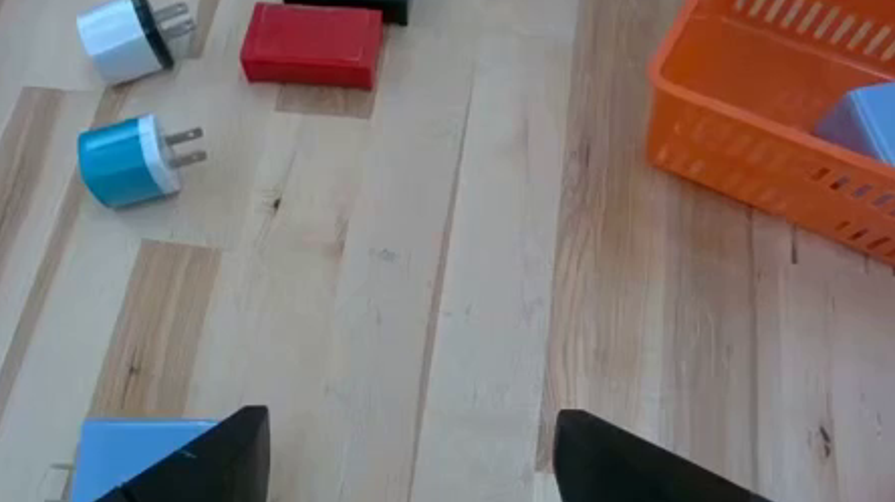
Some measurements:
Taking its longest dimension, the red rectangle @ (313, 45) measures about 2.5 in.
